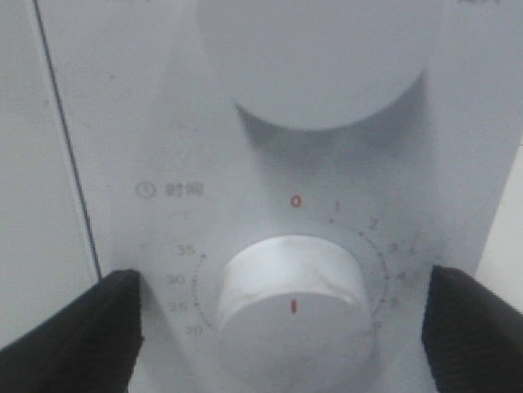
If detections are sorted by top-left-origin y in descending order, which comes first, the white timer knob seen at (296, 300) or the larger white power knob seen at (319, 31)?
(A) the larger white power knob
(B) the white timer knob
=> B
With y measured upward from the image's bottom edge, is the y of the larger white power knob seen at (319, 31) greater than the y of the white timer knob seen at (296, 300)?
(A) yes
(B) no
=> A
